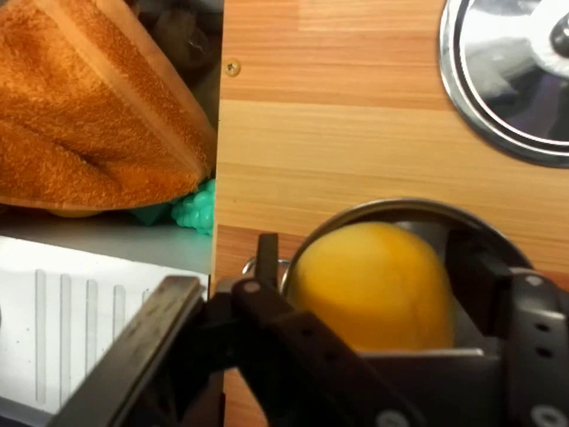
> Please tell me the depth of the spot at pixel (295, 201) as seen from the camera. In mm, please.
212 millimeters
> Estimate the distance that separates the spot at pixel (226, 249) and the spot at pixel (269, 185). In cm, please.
4.1 centimeters
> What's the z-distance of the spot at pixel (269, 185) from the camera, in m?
0.215 meters
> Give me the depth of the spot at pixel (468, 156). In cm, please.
18.3 centimeters
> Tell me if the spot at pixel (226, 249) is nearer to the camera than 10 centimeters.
no
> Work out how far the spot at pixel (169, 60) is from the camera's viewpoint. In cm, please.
28.2 centimeters
